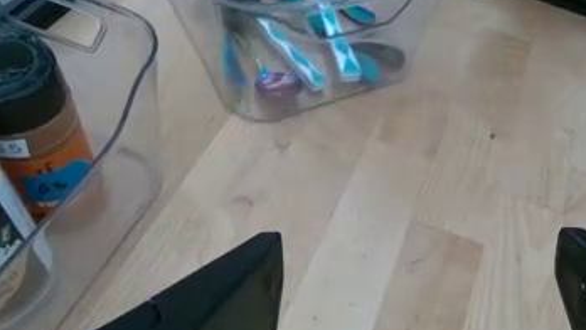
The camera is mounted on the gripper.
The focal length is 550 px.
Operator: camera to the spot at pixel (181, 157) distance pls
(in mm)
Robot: 362 millimeters
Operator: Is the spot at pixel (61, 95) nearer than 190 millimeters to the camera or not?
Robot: no
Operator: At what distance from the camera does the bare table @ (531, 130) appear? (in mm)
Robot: 386 millimeters
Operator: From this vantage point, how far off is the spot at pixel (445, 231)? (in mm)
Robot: 333 millimeters
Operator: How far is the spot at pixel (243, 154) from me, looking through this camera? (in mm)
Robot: 364 millimeters
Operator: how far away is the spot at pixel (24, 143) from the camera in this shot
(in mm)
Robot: 267 millimeters
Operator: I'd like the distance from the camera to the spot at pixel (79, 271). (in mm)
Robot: 304 millimeters
